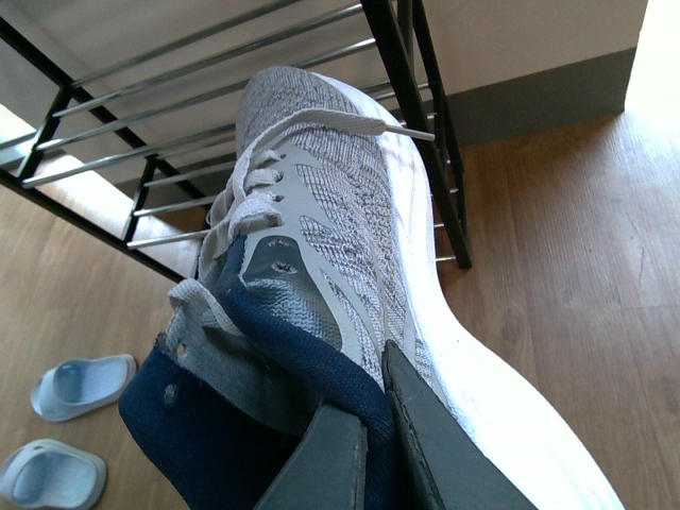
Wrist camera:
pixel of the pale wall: (531, 44)
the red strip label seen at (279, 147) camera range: not found
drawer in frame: no
